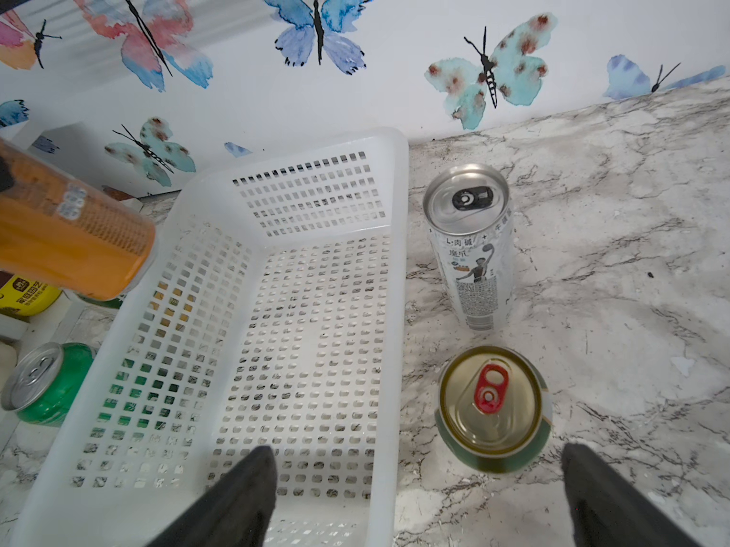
Query: Would you say the tall silver can at pixel (471,248) is narrower than 100 mm? (Y/N)
Result: Y.
Query: The tall silver can at pixel (471,248) is the goal: which vertical direction on screen gets the gold-topped green can at pixel (493,408) there?
Result: Up.
Query: Holding the camera still, in which sideways direction must the gold-topped green can at pixel (493,408) be moved to be centred in the image?
Result: Left.
